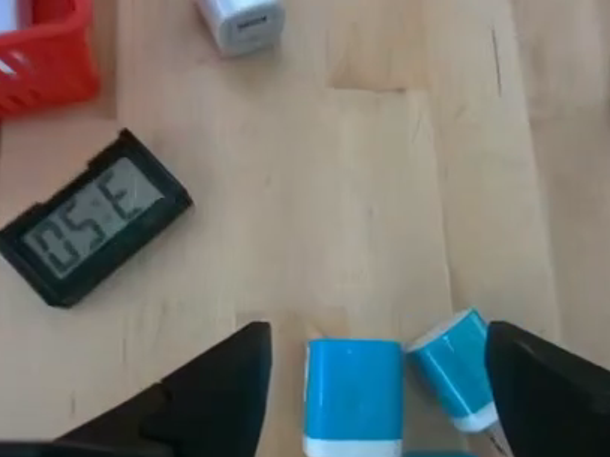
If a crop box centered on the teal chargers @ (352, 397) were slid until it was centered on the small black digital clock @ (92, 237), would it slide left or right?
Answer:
Left
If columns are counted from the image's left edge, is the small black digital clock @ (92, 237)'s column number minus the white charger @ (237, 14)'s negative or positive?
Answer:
Negative
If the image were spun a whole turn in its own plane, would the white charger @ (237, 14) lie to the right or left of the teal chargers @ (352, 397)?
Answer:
Left
